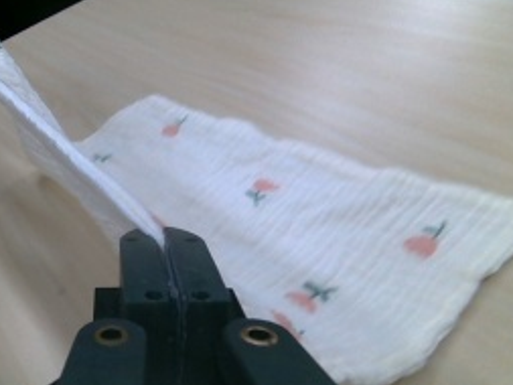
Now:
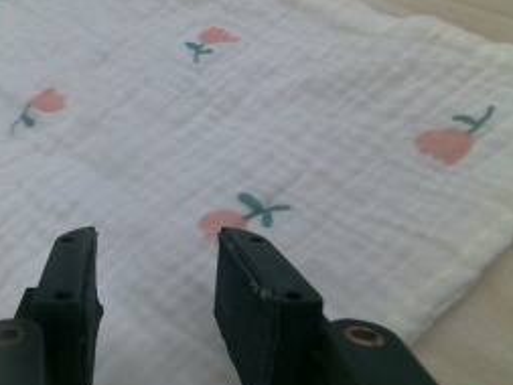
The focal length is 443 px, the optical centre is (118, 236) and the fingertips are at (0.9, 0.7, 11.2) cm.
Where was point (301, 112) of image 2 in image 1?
[330, 230]
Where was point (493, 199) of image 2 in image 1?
[455, 275]
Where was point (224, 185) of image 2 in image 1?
[293, 278]
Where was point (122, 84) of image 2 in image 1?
[209, 221]
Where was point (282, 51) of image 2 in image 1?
[310, 192]
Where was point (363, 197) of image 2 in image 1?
[380, 279]
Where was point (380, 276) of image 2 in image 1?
[399, 324]
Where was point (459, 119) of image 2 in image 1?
[426, 230]
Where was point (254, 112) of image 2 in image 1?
[300, 232]
